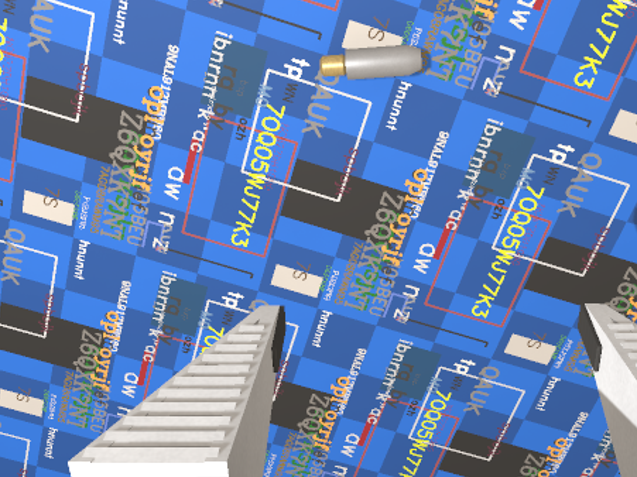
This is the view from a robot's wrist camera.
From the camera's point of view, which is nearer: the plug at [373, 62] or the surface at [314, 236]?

the plug at [373, 62]

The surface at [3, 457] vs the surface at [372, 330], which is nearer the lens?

the surface at [372, 330]

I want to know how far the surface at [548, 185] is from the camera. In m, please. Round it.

0.45 m

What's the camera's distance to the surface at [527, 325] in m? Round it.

0.49 m

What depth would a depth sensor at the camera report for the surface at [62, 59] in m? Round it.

0.45 m

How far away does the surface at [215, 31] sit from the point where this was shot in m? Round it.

0.43 m

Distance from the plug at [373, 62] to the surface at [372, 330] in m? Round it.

0.18 m

